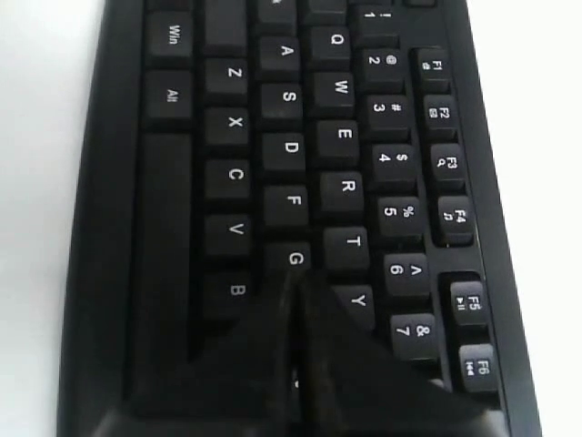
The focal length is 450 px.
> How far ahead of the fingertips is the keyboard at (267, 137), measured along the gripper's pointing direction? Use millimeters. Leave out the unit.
50
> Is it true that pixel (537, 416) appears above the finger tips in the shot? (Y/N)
N
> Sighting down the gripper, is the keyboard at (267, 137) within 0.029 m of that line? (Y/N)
N
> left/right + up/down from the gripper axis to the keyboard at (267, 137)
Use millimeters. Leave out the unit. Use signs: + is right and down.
(-9, -40)
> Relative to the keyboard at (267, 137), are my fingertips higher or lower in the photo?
lower
